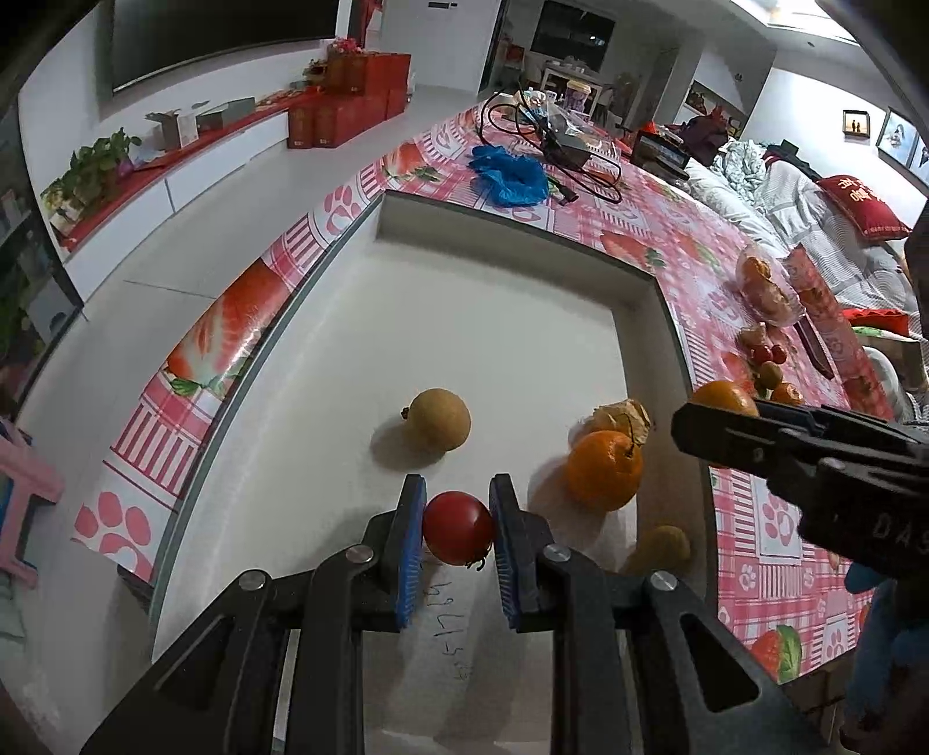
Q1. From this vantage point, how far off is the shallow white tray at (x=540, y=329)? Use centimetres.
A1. The camera is 21.0 centimetres from the shallow white tray at (x=540, y=329).

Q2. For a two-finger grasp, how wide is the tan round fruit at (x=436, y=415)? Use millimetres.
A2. Around 26 millimetres across.

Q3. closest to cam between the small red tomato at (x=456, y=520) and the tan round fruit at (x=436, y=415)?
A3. the small red tomato

